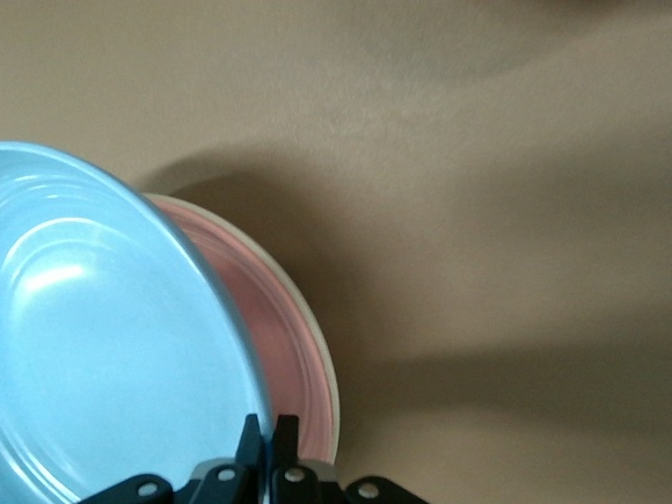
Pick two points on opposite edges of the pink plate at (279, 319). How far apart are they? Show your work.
Real size ~ 12.0 cm
Edges: (203, 209), (338, 439)
Size in the image = sqrt((338 - 203)**2 + (439 - 209)**2) = 267 px
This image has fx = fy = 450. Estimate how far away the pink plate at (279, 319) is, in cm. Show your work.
Depth = focal length * real size / size in the image = 450 * 12.0 / 267 = 20.2 cm
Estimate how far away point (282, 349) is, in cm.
19.6
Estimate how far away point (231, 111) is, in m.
0.21
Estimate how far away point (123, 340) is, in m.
0.18
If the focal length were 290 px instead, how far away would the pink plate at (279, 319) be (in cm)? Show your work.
Depth = focal length * real size / size in the image = 290 * 12.0 / 267 = 13.0 cm
